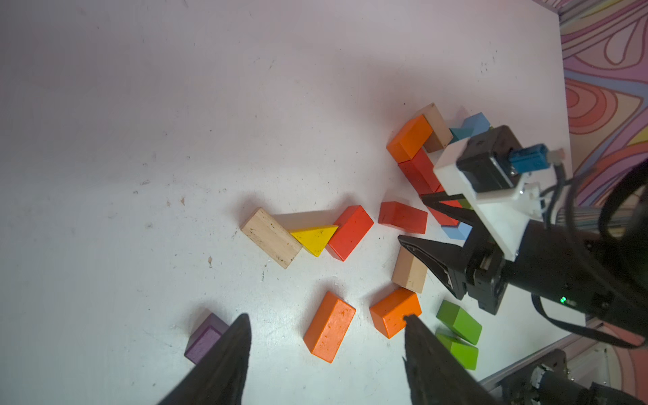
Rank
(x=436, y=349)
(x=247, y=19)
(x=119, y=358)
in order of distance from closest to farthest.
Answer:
(x=436, y=349) → (x=119, y=358) → (x=247, y=19)

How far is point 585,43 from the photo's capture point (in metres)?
0.565

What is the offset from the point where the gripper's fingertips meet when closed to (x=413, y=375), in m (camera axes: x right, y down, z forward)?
(0.033, 0.012, -0.010)

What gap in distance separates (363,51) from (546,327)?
0.606m

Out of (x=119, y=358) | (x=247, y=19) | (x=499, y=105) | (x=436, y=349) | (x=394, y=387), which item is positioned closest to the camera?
(x=436, y=349)

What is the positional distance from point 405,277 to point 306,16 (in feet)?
1.119

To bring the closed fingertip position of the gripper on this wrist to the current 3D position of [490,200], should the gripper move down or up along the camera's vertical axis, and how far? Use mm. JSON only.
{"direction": "up", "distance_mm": 49}

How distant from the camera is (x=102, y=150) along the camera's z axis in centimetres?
20.3

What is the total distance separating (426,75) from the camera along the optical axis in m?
0.366

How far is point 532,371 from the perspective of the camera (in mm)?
418

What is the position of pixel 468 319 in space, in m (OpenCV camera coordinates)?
(0.211, 0.165, 0.332)

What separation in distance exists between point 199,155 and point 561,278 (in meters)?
0.329

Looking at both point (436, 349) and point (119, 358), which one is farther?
point (119, 358)

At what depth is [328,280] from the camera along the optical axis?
0.920 ft

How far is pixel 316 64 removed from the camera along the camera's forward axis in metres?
0.290

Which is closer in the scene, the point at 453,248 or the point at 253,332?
the point at 453,248

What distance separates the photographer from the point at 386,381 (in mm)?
306

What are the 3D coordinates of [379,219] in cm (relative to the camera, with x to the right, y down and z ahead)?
(7.5, 2.6, 30.9)

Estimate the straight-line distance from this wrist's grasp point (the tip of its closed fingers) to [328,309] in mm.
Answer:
176

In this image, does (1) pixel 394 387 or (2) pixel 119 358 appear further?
(1) pixel 394 387

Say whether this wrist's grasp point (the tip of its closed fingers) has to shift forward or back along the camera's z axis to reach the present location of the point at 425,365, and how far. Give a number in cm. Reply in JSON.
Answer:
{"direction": "back", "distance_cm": 2.0}

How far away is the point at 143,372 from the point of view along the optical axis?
206 millimetres

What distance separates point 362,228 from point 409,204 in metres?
0.107

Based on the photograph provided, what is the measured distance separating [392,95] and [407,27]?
0.382 ft

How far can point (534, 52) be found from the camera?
49.9cm

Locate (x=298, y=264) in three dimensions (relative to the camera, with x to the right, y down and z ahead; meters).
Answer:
(-0.030, 0.072, 0.267)

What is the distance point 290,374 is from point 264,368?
0.106 feet
